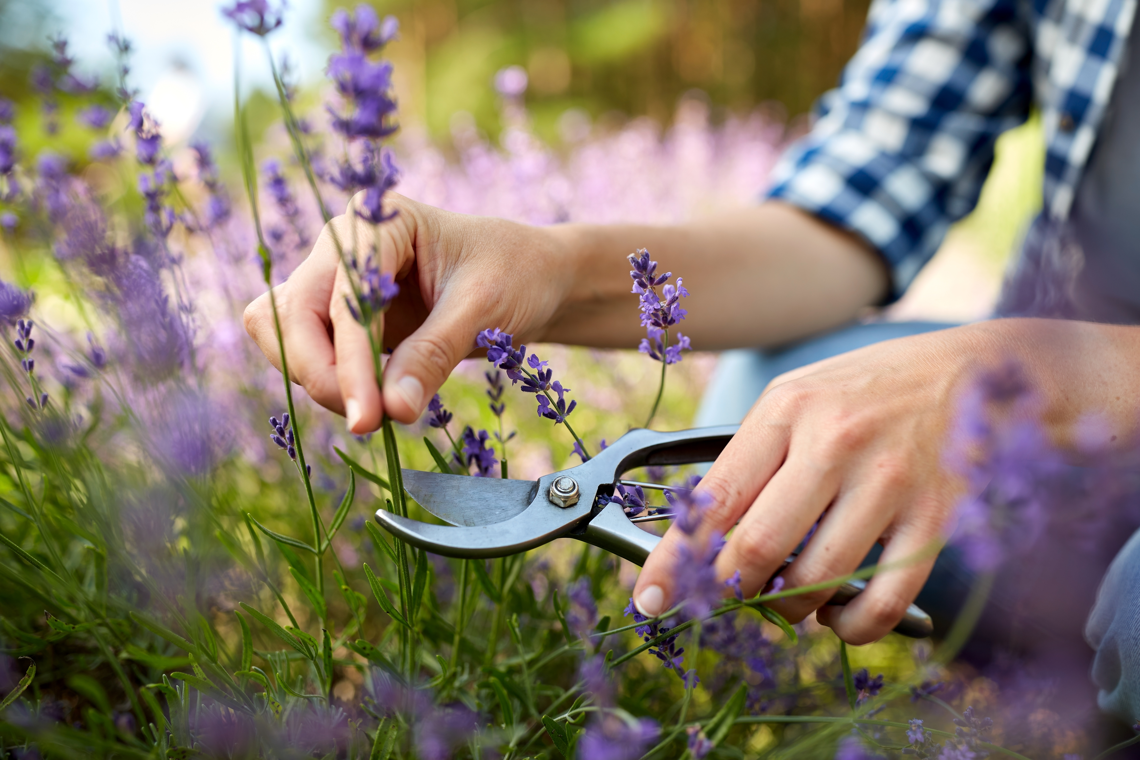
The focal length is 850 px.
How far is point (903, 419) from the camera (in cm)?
30.3
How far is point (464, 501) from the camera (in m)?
0.303
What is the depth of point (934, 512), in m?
0.289
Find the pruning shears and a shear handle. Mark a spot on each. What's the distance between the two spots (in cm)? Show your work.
Pruning shears: pixel (568, 507), depth ≈ 30.8 cm
Shear handle: pixel (645, 541), depth ≈ 29.4 cm
Gap across the image ≈ 2.8 cm
Depth gap = 30.8 − 29.4 = 1.4 cm
Distance = √(gap across the image² + depth gap²) = √(2.8² + 1.4²) = 3.1 cm
